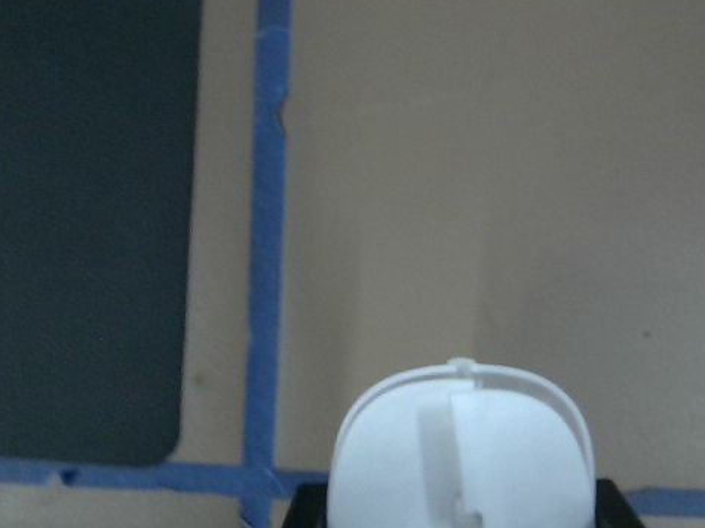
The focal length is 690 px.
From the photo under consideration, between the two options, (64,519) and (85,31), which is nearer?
(85,31)

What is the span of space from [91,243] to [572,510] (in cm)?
15.3

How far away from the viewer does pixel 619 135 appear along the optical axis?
0.677ft

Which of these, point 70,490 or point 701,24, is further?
point 70,490

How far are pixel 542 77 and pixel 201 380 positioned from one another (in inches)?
5.49

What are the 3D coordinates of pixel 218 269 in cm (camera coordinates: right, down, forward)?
(-4.0, 0.2, 21.3)

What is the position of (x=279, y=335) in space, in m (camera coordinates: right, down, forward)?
(-0.022, 0.022, 0.216)

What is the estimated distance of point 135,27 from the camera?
0.202m

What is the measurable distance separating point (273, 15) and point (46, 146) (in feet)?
0.249

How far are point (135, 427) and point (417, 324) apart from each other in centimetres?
9.3

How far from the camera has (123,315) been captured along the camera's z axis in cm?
21.4

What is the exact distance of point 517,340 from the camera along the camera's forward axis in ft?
0.706

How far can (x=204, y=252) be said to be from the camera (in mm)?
212

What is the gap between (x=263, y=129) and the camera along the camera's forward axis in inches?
8.16

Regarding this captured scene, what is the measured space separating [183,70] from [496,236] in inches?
4.12

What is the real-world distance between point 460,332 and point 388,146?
0.062 m

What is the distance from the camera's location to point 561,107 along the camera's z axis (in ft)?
0.674

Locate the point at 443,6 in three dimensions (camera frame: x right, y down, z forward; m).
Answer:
(0.027, -0.076, 0.202)

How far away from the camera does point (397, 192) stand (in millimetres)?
210

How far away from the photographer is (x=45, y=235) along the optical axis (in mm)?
211
